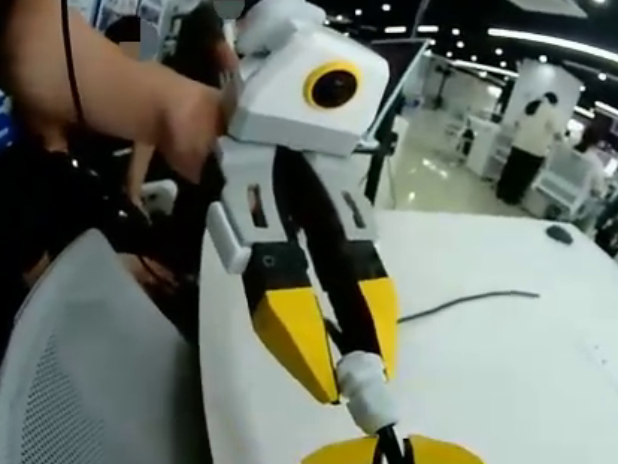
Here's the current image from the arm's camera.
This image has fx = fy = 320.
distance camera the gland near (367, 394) 10.5 centimetres
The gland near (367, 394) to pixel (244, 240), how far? 7.9 centimetres
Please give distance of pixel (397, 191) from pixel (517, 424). 276.3 centimetres
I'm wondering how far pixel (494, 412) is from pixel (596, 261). 77.8 centimetres
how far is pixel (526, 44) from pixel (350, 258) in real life 611.0 centimetres
